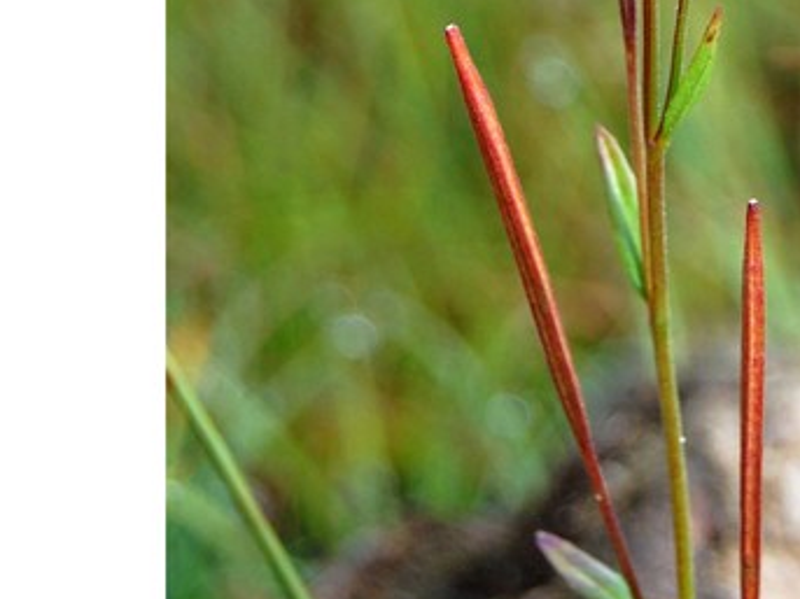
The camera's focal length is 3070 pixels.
The camera depth at the narrow green leaf at (623,208) is 286 mm.
